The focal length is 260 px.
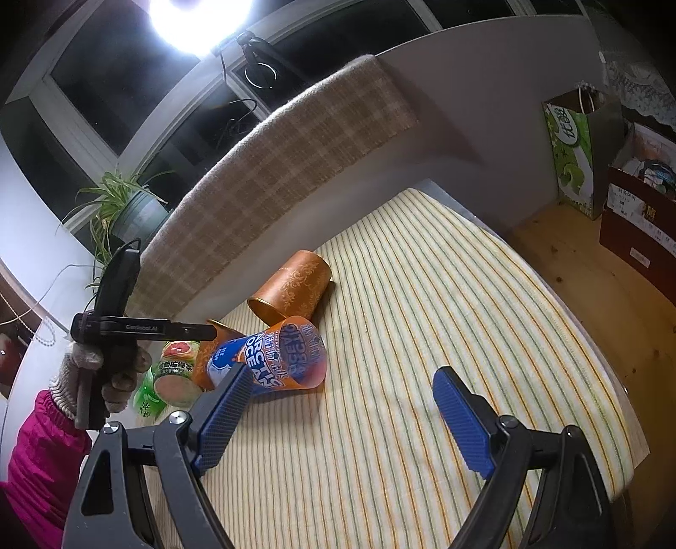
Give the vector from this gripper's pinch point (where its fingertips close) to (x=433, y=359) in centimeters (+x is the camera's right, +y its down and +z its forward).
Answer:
(7.1, 1.4, 5.6)

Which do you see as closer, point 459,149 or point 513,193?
point 459,149

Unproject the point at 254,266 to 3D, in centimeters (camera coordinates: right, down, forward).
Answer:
(-14.7, -4.6, 43.3)

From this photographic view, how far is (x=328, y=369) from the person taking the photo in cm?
24.0

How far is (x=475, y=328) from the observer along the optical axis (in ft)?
0.58

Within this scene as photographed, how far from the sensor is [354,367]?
22.4 centimetres

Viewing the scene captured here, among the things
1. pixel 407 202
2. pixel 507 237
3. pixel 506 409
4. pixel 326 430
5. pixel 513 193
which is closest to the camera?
pixel 506 409

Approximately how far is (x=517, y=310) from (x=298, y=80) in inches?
44.93

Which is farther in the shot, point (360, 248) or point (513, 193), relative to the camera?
point (513, 193)

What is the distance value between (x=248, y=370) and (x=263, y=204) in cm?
31.6

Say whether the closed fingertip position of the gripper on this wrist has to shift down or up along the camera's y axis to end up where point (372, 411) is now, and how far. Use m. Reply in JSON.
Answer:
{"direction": "down", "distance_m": 0.056}

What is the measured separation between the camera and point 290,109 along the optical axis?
0.28 m

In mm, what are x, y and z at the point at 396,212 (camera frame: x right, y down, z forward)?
(75, -106, 324)

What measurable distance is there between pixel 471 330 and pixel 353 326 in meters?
0.12

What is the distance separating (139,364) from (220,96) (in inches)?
42.67

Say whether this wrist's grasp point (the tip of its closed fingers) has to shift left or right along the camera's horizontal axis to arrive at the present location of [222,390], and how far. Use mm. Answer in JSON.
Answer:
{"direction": "left", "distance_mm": 47}

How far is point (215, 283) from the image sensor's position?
0.44 metres

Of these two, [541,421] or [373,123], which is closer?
[541,421]

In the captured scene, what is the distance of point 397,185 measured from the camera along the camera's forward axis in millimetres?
381

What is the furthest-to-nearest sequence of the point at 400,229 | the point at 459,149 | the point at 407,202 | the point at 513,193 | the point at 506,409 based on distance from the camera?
1. the point at 513,193
2. the point at 459,149
3. the point at 407,202
4. the point at 400,229
5. the point at 506,409

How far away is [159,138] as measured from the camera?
77.6 cm

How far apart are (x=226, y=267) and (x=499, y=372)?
0.43 meters

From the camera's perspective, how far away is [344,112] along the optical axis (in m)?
0.29

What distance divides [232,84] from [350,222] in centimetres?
91.9

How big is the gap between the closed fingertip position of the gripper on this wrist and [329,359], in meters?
0.12

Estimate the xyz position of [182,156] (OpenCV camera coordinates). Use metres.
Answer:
(-0.713, -0.621, 0.897)

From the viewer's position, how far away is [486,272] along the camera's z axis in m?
0.20
